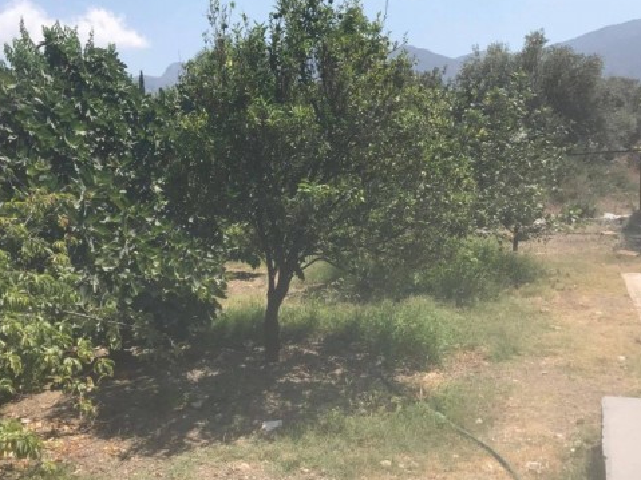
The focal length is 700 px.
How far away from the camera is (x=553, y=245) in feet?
42.7

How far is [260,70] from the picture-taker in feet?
17.7

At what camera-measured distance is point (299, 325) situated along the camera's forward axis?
23.5 feet

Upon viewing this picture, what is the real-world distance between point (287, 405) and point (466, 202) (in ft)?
7.75

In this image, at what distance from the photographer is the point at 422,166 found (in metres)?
5.60

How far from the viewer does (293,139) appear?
5.16m

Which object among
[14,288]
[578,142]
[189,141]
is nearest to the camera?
[14,288]

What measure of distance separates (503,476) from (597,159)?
1852 cm

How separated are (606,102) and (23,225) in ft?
79.1

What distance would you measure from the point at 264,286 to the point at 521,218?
3.73 metres

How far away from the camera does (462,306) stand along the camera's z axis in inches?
319

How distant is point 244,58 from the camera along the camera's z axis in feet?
17.7

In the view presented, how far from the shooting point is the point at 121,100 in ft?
21.1

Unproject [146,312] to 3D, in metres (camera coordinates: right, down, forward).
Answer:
(-1.35, 0.56, 5.39)

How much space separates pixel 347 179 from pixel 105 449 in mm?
2627

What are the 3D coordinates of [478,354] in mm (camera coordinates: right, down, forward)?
(1433, 1048, 6438)

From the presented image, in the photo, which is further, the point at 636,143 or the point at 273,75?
the point at 636,143

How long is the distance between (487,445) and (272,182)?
2.44m

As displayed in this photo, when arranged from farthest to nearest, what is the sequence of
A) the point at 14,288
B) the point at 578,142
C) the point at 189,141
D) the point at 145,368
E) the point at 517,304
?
1. the point at 578,142
2. the point at 517,304
3. the point at 145,368
4. the point at 189,141
5. the point at 14,288

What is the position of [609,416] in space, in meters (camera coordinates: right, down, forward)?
(1.72, 1.06, 4.25)

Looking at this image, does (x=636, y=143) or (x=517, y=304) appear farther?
(x=636, y=143)

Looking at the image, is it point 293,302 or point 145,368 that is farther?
point 293,302

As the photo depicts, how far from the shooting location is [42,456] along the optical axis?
363 cm
